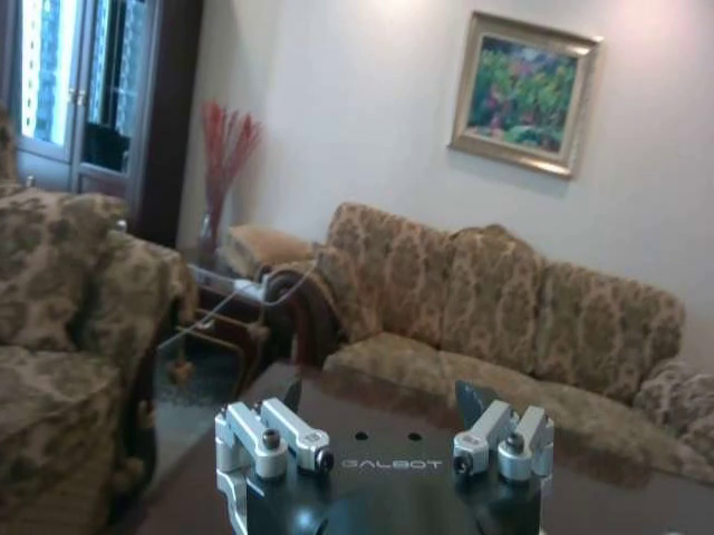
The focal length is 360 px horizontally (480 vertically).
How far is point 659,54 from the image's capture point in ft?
7.08

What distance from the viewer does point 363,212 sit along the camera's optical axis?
218.1 centimetres

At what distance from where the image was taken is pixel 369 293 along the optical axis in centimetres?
207.6

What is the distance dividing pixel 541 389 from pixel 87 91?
9.406ft

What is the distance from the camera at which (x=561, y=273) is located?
6.652 feet

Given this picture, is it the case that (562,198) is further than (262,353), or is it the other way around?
(562,198)

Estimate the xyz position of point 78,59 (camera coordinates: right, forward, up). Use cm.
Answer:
(-172.1, 216.3, 95.8)

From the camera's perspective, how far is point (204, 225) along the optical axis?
2.37 metres

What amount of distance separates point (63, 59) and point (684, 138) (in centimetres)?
379.6

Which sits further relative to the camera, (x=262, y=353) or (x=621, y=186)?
(x=621, y=186)

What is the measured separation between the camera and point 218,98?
8.357ft

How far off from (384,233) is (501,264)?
684 mm

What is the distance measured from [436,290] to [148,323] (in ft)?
4.80

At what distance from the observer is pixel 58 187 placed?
2.27 metres

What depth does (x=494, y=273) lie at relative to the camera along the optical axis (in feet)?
6.79

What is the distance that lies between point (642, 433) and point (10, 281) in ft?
7.22

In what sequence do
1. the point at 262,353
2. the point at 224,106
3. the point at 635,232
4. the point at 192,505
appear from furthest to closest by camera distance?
the point at 224,106, the point at 635,232, the point at 262,353, the point at 192,505

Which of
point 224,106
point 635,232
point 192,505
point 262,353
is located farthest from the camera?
point 224,106

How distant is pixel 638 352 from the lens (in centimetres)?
191.3

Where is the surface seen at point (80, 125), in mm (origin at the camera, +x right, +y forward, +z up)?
(-1747, 2211, 676)

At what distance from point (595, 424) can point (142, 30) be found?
2.81 meters

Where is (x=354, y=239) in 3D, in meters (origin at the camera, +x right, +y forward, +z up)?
(-0.057, 2.135, 0.144)

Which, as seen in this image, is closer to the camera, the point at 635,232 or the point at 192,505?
the point at 192,505
